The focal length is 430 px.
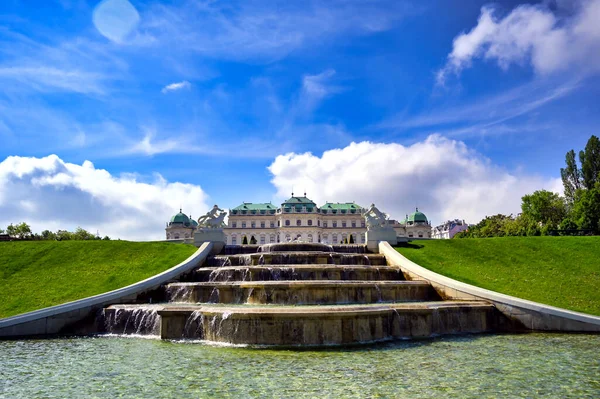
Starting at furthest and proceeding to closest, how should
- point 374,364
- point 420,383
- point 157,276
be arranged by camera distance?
point 157,276, point 374,364, point 420,383

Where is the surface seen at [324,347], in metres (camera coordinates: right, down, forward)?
(0.68, 4.08, 11.85)

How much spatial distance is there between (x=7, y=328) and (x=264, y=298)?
8.87 m

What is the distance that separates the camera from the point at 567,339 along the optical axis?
13.3 meters

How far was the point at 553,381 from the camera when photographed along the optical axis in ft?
27.3

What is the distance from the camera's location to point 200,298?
59.1ft

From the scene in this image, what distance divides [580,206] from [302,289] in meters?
51.9

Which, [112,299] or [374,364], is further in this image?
[112,299]

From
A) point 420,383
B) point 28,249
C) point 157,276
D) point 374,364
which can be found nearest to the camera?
point 420,383

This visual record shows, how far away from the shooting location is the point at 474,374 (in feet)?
28.8

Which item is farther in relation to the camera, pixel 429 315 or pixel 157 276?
pixel 157 276

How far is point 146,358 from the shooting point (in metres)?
10.6

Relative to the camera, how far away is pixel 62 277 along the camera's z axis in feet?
69.6

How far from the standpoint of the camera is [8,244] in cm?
2689

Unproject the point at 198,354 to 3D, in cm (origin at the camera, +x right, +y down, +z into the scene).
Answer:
(-260, 397, 1101)

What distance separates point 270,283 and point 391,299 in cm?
520

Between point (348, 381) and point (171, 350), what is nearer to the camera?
point (348, 381)

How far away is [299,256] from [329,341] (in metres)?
11.5

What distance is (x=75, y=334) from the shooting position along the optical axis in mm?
15602

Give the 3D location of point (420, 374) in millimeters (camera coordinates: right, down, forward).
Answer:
(2451, 3559, 8742)

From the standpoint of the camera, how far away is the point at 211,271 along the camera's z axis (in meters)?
22.0

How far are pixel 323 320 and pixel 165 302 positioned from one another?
9.55 m

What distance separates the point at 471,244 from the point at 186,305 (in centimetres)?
2053
